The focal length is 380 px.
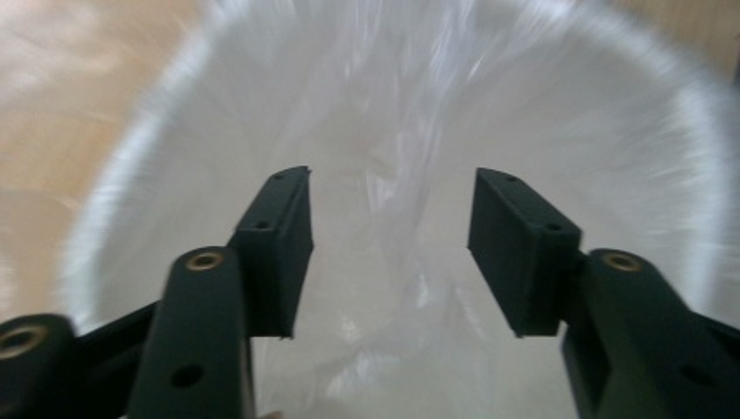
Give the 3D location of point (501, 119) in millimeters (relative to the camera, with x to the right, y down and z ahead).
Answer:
(91, -62, 260)

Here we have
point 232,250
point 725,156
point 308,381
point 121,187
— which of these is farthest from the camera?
point 725,156

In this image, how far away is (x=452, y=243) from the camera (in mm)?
239

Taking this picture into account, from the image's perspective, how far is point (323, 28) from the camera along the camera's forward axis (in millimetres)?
270

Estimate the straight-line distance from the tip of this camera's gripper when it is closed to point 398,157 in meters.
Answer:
0.147

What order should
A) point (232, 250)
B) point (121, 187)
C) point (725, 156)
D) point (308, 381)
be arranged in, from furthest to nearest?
point (725, 156) > point (121, 187) > point (308, 381) > point (232, 250)

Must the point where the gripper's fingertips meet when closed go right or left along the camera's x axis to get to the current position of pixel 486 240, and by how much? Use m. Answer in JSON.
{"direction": "right", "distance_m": 0.026}

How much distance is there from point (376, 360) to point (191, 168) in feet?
0.546

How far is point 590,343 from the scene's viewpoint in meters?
0.071

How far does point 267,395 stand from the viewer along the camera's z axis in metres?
0.215

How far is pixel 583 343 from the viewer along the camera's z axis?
2.86 inches

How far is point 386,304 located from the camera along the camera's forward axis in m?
0.229

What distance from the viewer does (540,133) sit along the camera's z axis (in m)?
0.259

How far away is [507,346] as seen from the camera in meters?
0.226

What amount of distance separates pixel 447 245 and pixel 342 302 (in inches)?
2.92

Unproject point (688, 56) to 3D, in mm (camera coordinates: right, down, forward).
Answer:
(236, -113, 278)

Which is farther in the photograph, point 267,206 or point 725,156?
point 725,156

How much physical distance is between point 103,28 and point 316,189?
0.191 metres

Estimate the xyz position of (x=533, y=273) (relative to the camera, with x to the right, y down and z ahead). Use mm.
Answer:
(34, 13, 79)

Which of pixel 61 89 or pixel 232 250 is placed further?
pixel 61 89

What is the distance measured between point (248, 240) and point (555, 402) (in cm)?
22.3

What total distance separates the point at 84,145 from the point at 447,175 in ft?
0.776

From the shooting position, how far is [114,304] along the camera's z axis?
222mm

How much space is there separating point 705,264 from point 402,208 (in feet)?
0.657

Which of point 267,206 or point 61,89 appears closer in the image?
point 267,206

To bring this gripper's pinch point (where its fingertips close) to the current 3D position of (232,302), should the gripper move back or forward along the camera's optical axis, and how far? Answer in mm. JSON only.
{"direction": "back", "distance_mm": 44}

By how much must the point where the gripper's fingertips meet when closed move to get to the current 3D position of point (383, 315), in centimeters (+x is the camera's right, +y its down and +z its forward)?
(0.3, 6.8, 12.0)
